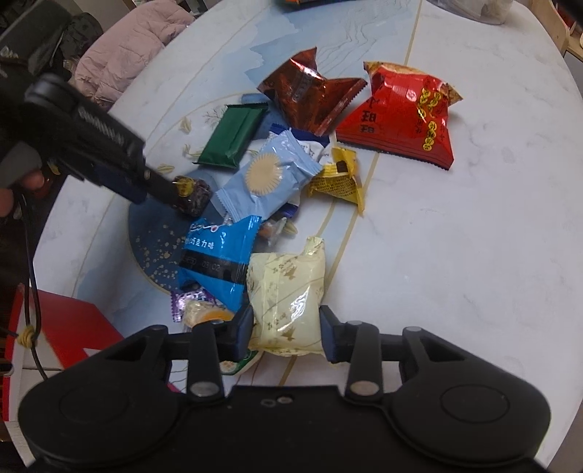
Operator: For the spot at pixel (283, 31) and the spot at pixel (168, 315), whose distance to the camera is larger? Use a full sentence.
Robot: When the spot at pixel (283, 31) and the spot at pixel (168, 315) are compared by camera distance, the farther is the spot at pixel (283, 31).
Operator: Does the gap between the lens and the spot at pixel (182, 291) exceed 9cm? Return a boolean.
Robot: true
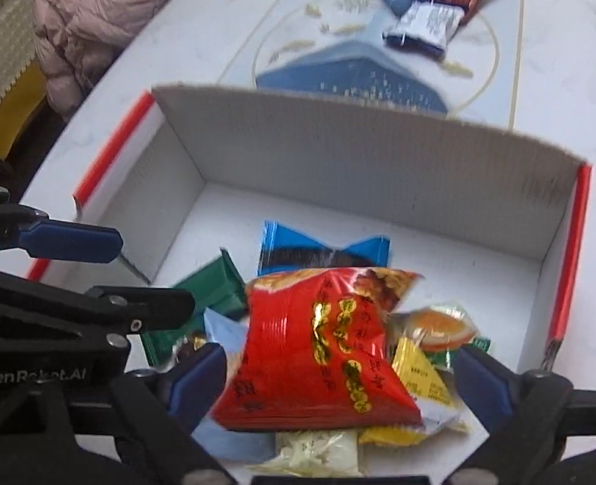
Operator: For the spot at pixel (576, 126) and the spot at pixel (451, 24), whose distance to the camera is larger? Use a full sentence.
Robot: When the spot at pixel (576, 126) and the spot at pixel (451, 24) are compared by camera distance, the farther is the spot at pixel (451, 24).
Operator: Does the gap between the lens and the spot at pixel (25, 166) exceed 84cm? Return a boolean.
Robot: true
